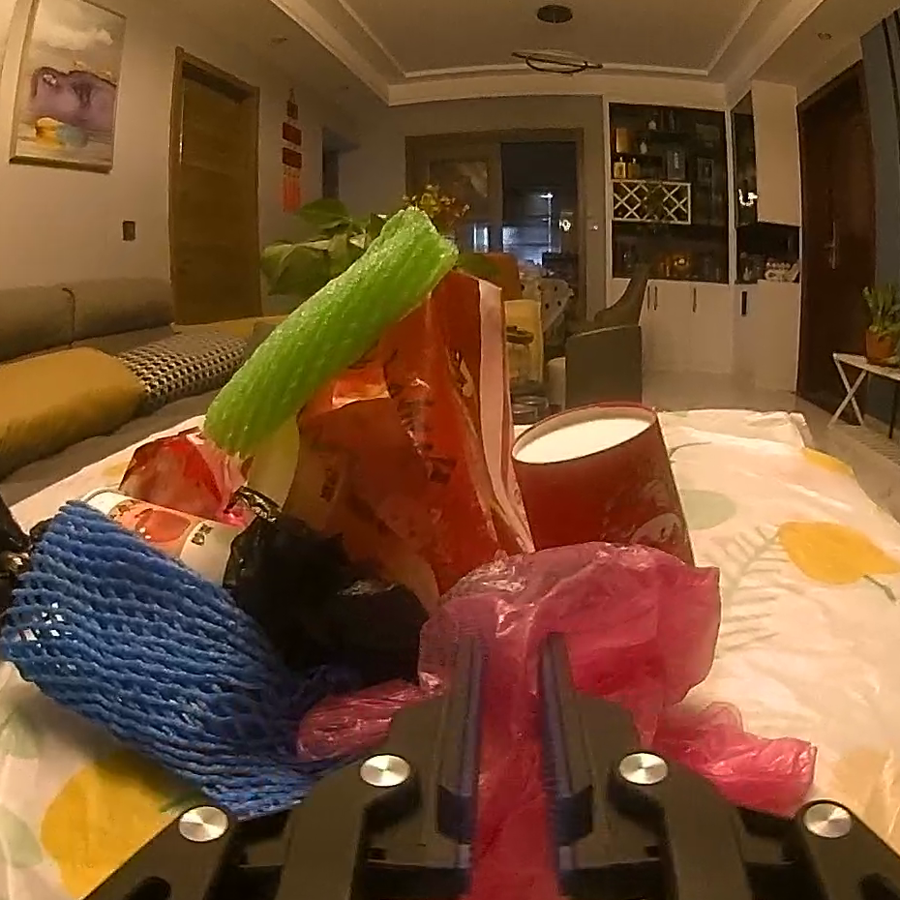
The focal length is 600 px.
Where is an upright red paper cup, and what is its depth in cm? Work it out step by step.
Location: (599, 487)
Edges: (527, 513), (673, 474)
Size in pixels = √((673 − 527)² + (513 − 474)²) = 151 px
True size ≈ 5.0 cm
Distance from the camera = focal length × true size / size in pixels = 600 × 5.0 / 151 = 19.9 cm
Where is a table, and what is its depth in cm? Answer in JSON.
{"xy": [851, 613], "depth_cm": 21.5}
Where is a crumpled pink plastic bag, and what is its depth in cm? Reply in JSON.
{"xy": [591, 623], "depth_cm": 13.2}
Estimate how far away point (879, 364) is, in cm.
239.6
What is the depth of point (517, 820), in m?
0.105
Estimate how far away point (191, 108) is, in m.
2.327
